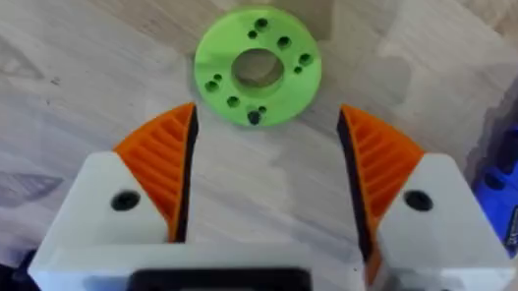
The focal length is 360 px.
[request] Can you estimate how wide the lime-green disc actually is? (Unit: metres) Roughly is fine. Answer in JSON.
[reply] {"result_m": 0.08}
